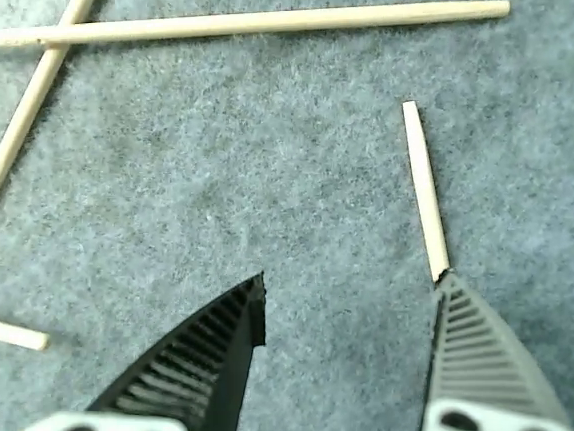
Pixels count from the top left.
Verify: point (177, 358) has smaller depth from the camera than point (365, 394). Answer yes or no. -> yes
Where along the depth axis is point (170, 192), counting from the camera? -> 15.3 cm
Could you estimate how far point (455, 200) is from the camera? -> 14.4 cm
